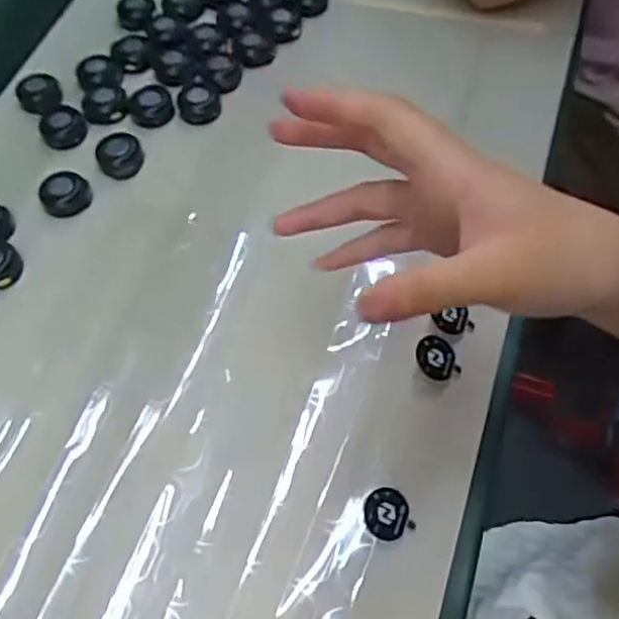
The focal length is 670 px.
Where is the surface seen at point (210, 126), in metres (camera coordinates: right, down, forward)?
(-0.065, -0.119, 0.448)

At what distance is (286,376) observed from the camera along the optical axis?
35.0 centimetres

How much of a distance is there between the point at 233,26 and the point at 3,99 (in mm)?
169

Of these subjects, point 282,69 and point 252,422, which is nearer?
point 252,422

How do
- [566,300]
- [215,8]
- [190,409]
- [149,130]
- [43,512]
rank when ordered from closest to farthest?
[566,300] < [43,512] < [190,409] < [149,130] < [215,8]

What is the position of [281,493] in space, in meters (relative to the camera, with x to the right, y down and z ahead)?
(-0.014, 0.089, 0.316)

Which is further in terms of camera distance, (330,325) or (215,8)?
(215,8)

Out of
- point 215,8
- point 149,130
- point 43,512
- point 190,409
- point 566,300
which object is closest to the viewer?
point 566,300

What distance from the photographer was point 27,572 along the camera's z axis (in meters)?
0.301

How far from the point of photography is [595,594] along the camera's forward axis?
13.75 inches

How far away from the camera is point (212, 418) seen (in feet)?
1.123

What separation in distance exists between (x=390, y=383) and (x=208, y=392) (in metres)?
0.097

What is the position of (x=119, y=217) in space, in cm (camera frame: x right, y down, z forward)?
(-11.7, -5.6, 41.4)

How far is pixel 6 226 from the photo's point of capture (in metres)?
0.403

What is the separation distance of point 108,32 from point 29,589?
38.1cm

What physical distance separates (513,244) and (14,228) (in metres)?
0.306

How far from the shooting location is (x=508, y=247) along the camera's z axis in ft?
0.754

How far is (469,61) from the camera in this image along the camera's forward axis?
1.718 feet

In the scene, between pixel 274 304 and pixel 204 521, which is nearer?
pixel 204 521

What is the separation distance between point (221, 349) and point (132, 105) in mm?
191

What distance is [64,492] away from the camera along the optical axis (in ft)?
1.052

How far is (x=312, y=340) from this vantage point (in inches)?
13.93

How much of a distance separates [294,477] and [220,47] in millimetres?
318
